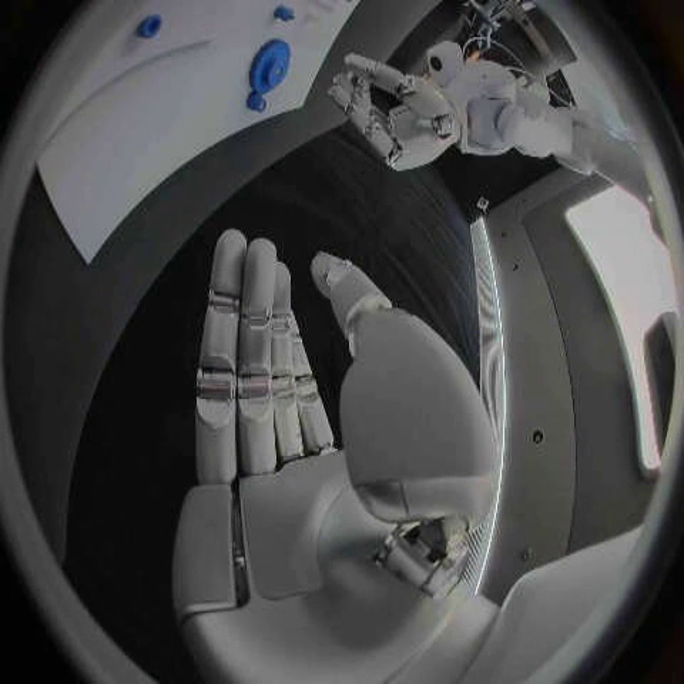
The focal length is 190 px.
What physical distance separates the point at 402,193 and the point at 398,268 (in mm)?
703

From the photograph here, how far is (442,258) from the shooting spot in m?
1.53

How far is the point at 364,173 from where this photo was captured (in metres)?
1.12

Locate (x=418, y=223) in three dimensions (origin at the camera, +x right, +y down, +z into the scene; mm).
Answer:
(676, -792, 1395)

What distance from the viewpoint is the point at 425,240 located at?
4.606 ft

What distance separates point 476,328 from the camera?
1.74 m

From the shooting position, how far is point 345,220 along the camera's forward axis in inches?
36.96

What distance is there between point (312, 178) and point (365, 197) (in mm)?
372

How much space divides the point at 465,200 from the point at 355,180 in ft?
8.81

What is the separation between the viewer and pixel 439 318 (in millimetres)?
1286

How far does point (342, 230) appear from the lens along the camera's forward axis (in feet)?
3.00

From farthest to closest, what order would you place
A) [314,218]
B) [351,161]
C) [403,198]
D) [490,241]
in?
[490,241] > [403,198] > [351,161] > [314,218]

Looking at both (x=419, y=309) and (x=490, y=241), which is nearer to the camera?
(x=419, y=309)

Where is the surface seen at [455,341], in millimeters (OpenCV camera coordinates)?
(952, -4, 1371)

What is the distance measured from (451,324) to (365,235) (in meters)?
0.92

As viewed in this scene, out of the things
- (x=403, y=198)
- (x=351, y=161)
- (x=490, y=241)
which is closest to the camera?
(x=351, y=161)

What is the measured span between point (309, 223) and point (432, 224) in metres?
1.36

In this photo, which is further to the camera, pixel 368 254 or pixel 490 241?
pixel 490 241

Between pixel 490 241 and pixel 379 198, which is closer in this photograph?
pixel 379 198

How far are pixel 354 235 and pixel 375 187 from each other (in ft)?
1.63

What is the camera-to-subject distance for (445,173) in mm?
2315

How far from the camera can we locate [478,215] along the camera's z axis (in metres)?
2.51

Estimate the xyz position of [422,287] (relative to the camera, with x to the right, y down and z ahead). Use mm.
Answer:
(593, -304, 1231)
